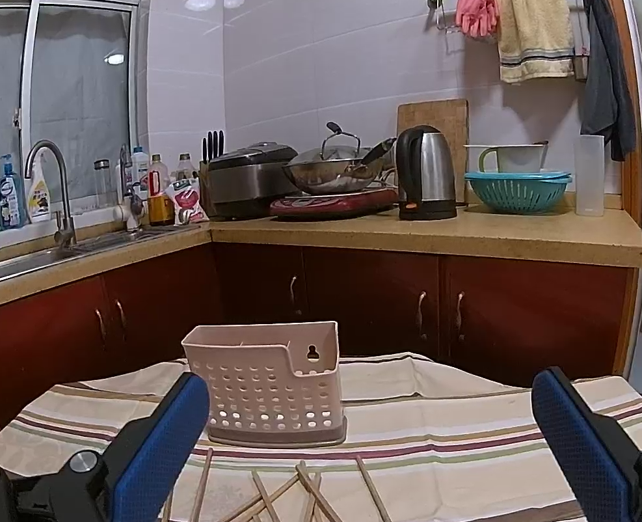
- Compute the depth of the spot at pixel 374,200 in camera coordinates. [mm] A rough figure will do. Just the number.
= 1140
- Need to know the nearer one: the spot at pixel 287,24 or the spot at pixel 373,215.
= spot at pixel 373,215
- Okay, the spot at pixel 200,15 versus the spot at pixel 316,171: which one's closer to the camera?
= spot at pixel 316,171
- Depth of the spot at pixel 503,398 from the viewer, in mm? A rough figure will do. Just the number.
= 498
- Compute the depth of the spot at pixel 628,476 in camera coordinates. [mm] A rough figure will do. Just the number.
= 54
